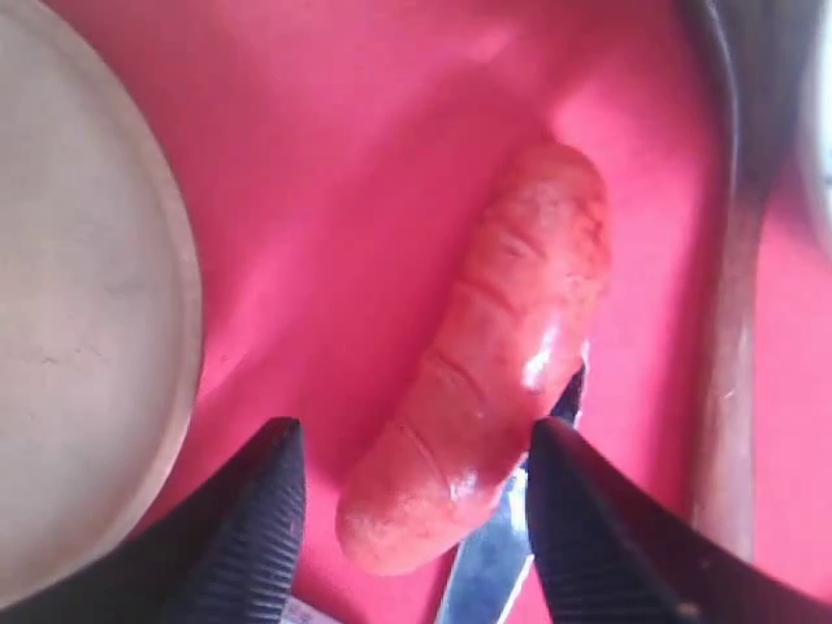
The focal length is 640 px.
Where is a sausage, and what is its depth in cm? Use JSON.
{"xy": [495, 364], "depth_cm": 11.9}
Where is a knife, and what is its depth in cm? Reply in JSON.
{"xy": [485, 580], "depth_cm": 14.9}
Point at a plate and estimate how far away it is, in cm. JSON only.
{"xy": [78, 325], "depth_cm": 14.4}
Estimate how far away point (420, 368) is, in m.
0.13
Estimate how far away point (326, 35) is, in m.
0.14
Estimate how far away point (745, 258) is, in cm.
13.5
